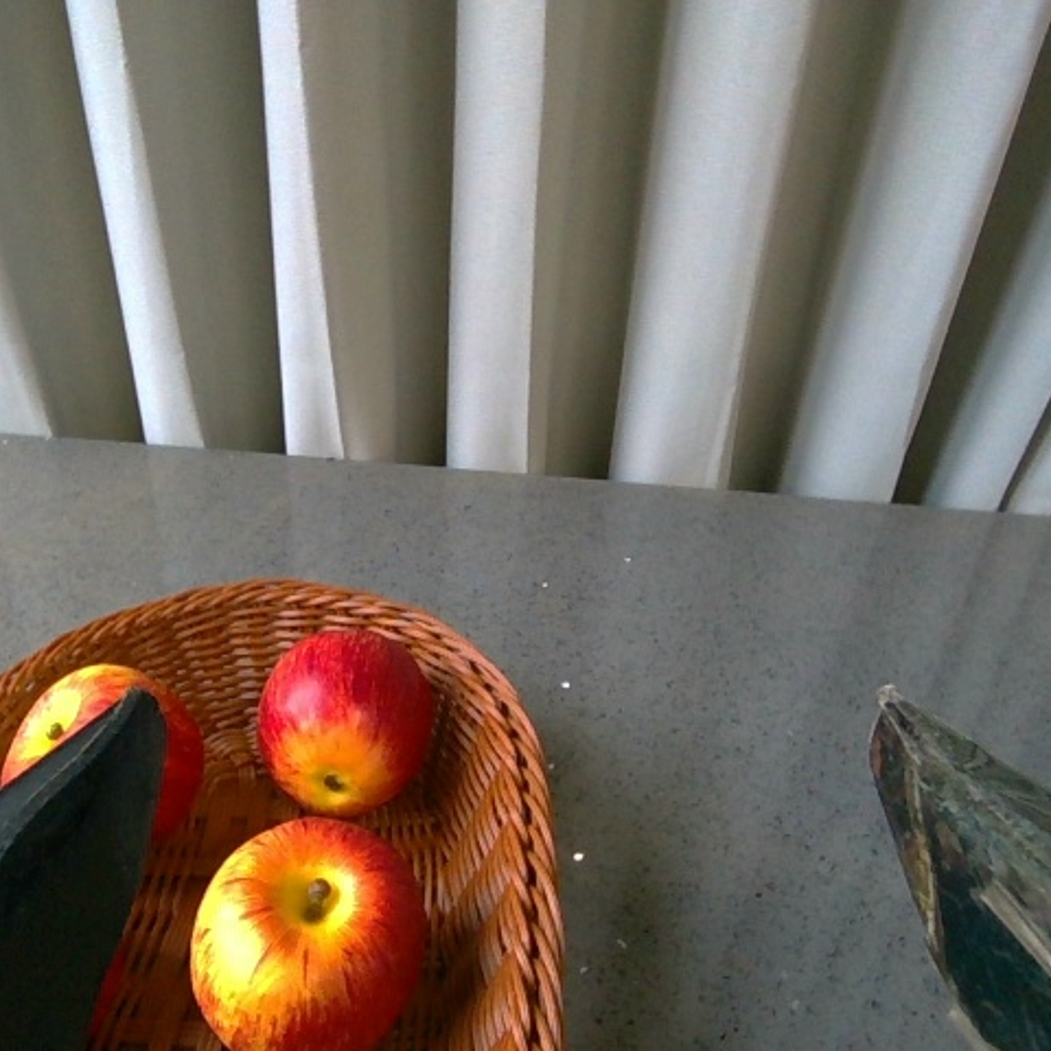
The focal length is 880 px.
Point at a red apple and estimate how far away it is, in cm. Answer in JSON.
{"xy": [312, 918], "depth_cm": 25.5}
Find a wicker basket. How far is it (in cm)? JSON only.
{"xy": [471, 826], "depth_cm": 33.8}
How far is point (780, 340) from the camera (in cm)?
62.1
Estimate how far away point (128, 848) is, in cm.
8.9
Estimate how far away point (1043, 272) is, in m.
0.554
